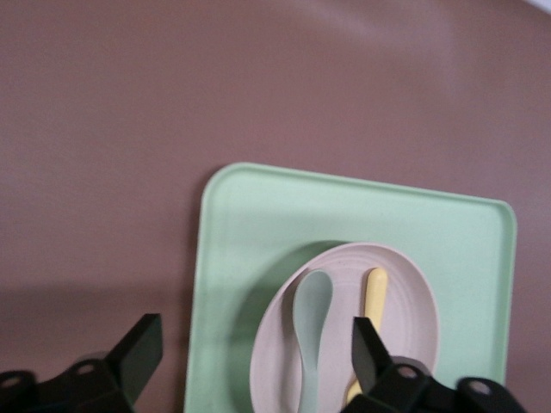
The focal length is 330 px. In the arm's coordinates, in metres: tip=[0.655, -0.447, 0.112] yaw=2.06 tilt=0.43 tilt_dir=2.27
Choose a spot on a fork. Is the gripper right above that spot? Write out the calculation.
Fork: pixel (376, 293)
Spot straight below the gripper: (209, 290)
Gap right in the picture ≈ 0.149 m
Gap up in the picture ≈ -0.017 m
Picture right, in the arm's axes = (cos(yaw), sin(yaw)) = (cos(2.06), sin(2.06)) = (-0.470, 0.883)
Picture up, in the arm's axes = (-sin(yaw), cos(yaw)) = (-0.883, -0.470)
Move = gap right * picture right + gap up * picture up = 0.149 * (-0.470, 0.883) + (-0.017) * (-0.883, -0.470) = (-0.055, 0.140) m
Target = tip + move = (0.655, -0.447) + (-0.055, 0.140) = (0.600, -0.307) m
Distance to move = sqrt((-0.055)^2 + 0.140^2) = 0.150 m
Lined up (within 0.02 m)? 0.150 >= 0.02, so no
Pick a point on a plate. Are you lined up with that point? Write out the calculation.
Plate: pixel (413, 314)
Spot straight below the gripper: (209, 290)
Gap right in the picture ≈ 0.197 m
Gap up in the picture ≈ -0.045 m
Picture right, in the arm's axes = (cos(yaw), sin(yaw)) = (cos(2.06), sin(2.06)) = (-0.470, 0.883)
Picture up, in the arm's axes = (-sin(yaw), cos(yaw)) = (-0.883, -0.470)
Move = gap right * picture right + gap up * picture up = 0.197 * (-0.470, 0.883) + (-0.045) * (-0.883, -0.470) = (-0.053, 0.195) m
Target = tip + move = (0.655, -0.447) + (-0.053, 0.195) = (0.602, -0.252) m
Distance to move = sqrt((-0.053)^2 + 0.195^2) = 0.202 m
Lined up (within 0.02 m)? 0.202 >= 0.02, so no
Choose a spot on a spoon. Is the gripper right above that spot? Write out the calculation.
Spoon: pixel (312, 314)
Spot straight below the gripper: (209, 290)
Gap right in the picture ≈ 0.082 m
Gap up in the picture ≈ -0.027 m
Picture right, in the arm's axes = (cos(yaw), sin(yaw)) = (cos(2.06), sin(2.06)) = (-0.470, 0.883)
Picture up, in the arm's axes = (-sin(yaw), cos(yaw)) = (-0.883, -0.470)
Move = gap right * picture right + gap up * picture up = 0.082 * (-0.470, 0.883) + (-0.027) * (-0.883, -0.470) = (-0.015, 0.085) m
Target = tip + move = (0.655, -0.447) + (-0.015, 0.085) = (0.640, -0.362) m
Distance to move = sqrt((-0.015)^2 + 0.085^2) = 0.086 m
Lined up (within 0.02 m)? 0.086 >= 0.02, so no
